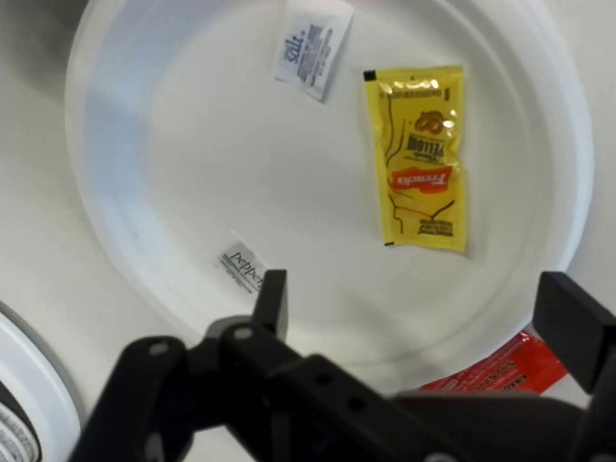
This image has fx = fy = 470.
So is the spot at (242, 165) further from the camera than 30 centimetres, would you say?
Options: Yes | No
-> No
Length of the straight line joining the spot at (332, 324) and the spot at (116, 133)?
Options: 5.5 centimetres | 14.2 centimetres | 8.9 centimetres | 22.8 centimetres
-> 14.2 centimetres
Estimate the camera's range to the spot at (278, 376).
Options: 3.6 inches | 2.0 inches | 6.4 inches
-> 3.6 inches
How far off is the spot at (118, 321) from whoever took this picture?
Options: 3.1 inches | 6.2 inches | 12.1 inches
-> 12.1 inches
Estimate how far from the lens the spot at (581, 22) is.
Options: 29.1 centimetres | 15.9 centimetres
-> 15.9 centimetres
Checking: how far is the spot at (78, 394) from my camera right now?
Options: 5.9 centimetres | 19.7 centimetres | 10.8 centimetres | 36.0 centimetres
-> 36.0 centimetres
